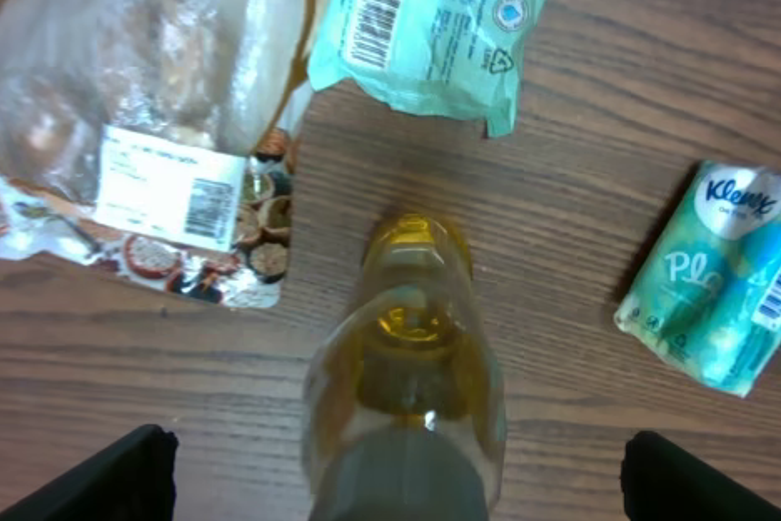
Which way, right or left, would the green packet at column 429, row 20 travel in the picture if someone kicked it straight at the mint packet at column 760, row 232?
right
If this photo were mirrored horizontally, would the green packet at column 429, row 20 appear to the right or left of the mint packet at column 760, row 232?
right
Sweeping upward from the bottom border of the picture, would the mint packet at column 760, row 232 be reached before the green packet at column 429, row 20?
yes
